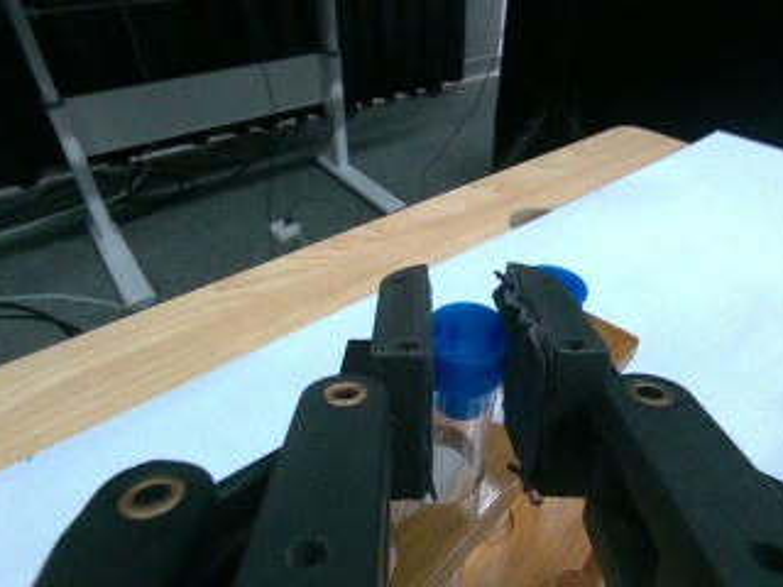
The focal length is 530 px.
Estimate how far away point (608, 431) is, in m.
0.07
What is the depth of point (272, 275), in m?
0.36
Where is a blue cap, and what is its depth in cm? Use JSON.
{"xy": [468, 324], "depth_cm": 9.0}
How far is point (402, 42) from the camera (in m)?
2.20
